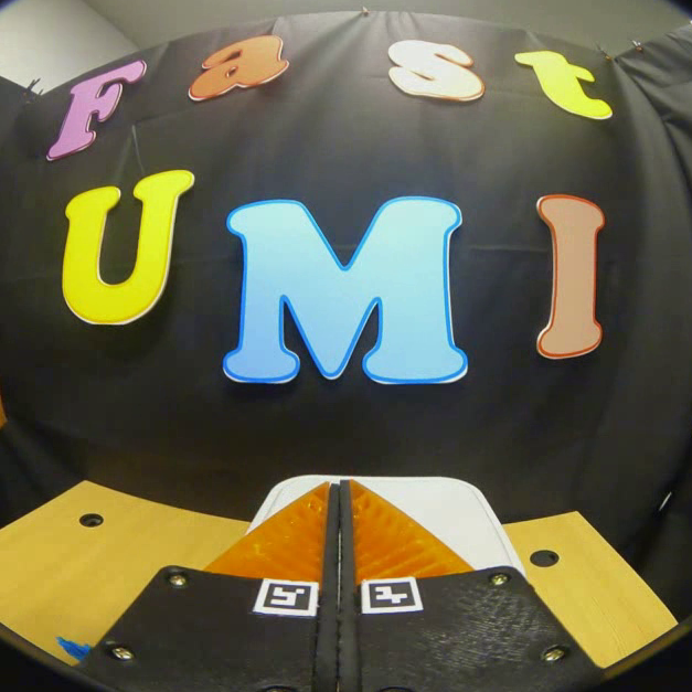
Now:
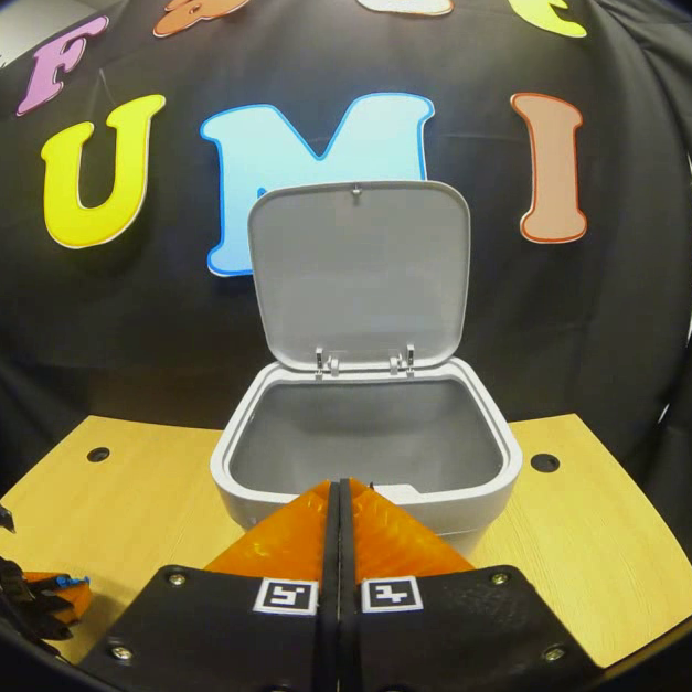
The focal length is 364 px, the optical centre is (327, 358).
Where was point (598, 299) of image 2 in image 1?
[607, 407]
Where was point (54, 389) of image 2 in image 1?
[51, 448]
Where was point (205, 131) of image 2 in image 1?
[232, 223]
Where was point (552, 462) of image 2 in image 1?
[551, 557]
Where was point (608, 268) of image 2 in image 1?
[619, 376]
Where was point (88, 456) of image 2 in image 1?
[80, 519]
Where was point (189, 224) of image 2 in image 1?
[208, 320]
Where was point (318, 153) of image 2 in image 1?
[343, 263]
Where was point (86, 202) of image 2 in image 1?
[106, 277]
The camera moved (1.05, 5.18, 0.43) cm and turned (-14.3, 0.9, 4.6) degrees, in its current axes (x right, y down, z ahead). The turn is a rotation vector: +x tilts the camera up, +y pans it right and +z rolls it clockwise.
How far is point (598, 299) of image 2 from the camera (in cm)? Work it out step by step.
Match in image 1: (607, 407)
Lens distortion: too large to triangulate
Depth by eye ≈ 52.8 cm
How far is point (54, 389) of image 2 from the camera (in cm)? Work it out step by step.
Match in image 1: (51, 448)
Lens distortion: too large to triangulate
Depth by eye ≈ 66.4 cm
